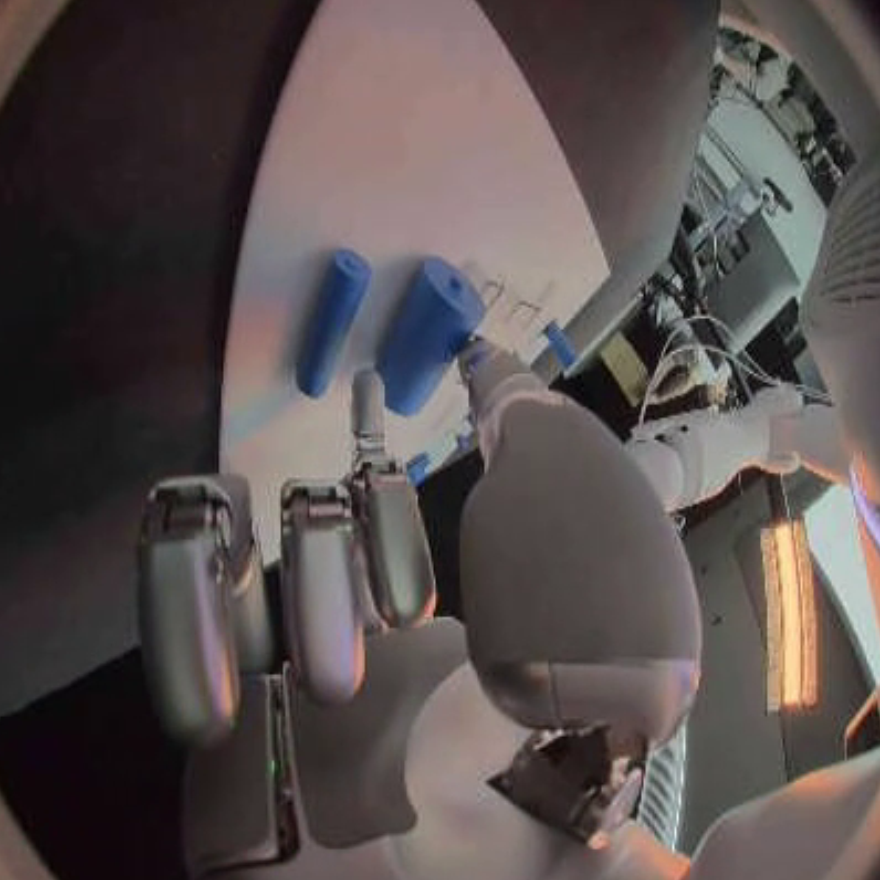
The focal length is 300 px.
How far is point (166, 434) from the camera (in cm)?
9.5
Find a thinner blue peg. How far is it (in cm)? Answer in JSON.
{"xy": [332, 319], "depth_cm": 9.5}
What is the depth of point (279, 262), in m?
0.081
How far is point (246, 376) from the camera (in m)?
0.105
